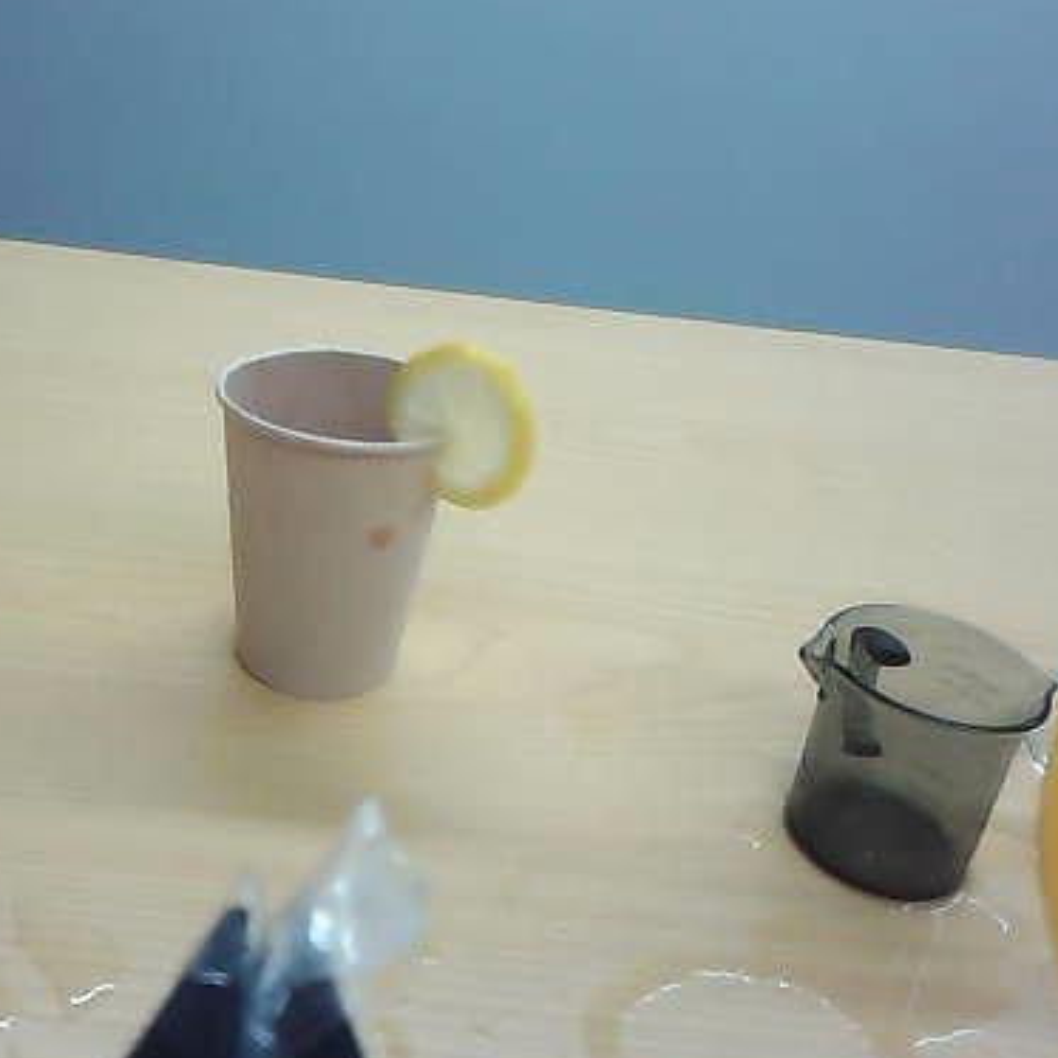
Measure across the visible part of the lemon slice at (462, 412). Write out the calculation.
Real span ~ 4.7 cm
Edge pixels: (420, 353), (517, 490)
Apparent span = sqrt((517 - 420)**2 + (490 - 353)**2) = 168 px
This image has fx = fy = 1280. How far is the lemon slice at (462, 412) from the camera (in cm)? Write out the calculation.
Depth = focal length * real span / apparent span = 1280 * 4.7 / 168 = 35.8 cm
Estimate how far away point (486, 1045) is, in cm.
29.4
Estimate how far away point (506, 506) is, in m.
0.538
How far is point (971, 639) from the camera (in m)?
0.372
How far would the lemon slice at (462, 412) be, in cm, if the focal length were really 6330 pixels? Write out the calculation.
Depth = focal length * real span / apparent span = 6330 * 4.7 / 168 = 177.1 cm
